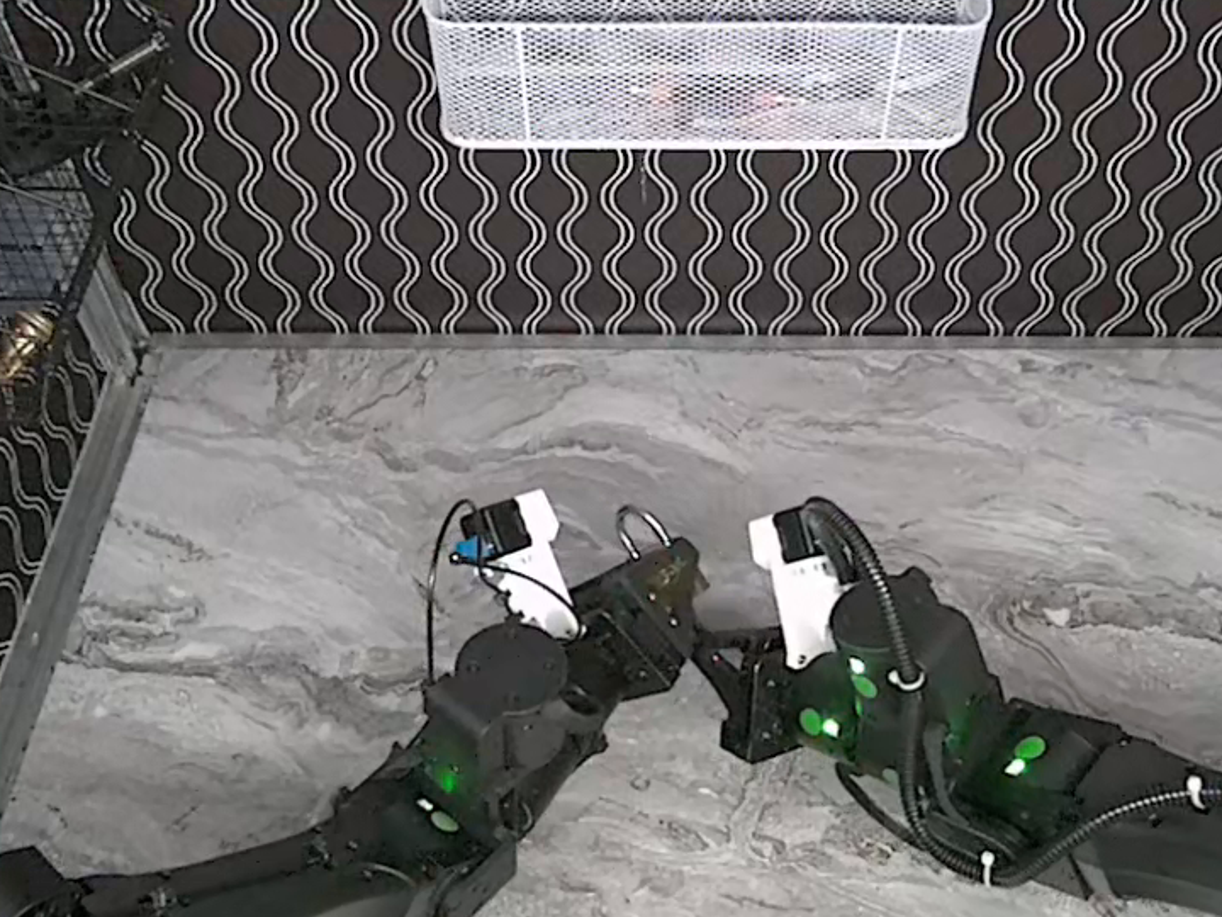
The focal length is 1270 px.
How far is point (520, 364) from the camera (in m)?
1.216
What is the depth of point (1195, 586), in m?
1.060
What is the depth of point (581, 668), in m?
0.731
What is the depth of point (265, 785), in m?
0.955
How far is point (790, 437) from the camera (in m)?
1.163
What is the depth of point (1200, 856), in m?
0.542
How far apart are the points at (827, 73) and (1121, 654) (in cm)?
51.4
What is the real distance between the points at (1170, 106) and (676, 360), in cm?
48.5
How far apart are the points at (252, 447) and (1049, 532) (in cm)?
71.4
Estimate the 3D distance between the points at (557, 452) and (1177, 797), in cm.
68.9
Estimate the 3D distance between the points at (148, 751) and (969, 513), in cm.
69.7
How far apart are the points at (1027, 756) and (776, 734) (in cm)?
15.6
